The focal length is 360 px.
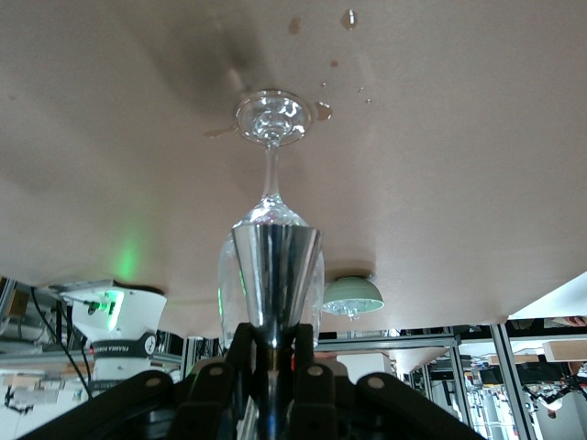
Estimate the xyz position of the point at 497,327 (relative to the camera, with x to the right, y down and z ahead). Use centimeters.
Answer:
(71.4, 36.9, 125.2)

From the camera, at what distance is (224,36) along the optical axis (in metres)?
0.246

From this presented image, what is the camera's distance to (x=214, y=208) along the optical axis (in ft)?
1.540

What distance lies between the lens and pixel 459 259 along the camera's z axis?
66.7 cm

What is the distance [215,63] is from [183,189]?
192 mm

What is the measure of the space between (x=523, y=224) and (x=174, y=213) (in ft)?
1.673

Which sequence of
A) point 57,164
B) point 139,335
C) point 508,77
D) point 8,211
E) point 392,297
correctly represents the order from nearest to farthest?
1. point 508,77
2. point 57,164
3. point 8,211
4. point 139,335
5. point 392,297

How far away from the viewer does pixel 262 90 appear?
291 mm

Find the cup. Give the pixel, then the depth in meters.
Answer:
(274, 274), 0.138 meters

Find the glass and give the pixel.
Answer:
(269, 174)

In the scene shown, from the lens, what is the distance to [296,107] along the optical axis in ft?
1.010

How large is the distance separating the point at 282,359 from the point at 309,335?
1.7cm

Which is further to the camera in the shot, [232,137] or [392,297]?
[392,297]

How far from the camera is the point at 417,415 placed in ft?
0.311

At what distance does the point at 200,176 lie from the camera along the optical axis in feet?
1.317

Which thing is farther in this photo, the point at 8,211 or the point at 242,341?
the point at 8,211

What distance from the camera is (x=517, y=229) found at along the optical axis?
55.0 centimetres

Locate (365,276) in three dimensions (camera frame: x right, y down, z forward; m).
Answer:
(0.146, 0.111, 0.751)

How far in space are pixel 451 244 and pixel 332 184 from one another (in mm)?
293
